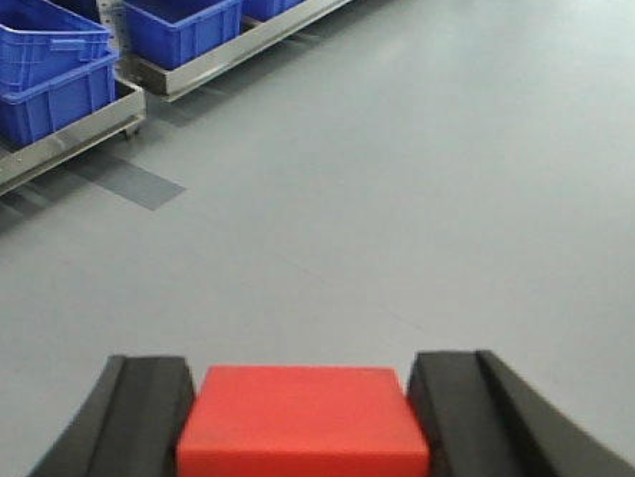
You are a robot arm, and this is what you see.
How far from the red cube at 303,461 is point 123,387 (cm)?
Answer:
3
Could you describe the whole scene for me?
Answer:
A red block sits between two dark gripper fingers at the bottom of the view. Beyond it is a wide, mostly empty grey floor. At the top left, blue plastic bins rest on low metal racks.
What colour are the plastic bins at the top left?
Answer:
The plastic bins are blue.
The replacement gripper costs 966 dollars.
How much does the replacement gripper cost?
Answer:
966 dollars
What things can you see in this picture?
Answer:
Gripper fingers, a red block, plastic bins, metal racks, floor
